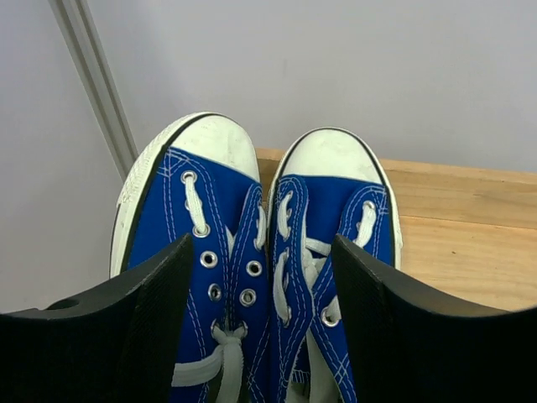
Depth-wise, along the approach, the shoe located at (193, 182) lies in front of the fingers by 2.0in.
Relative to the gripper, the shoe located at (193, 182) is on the left.
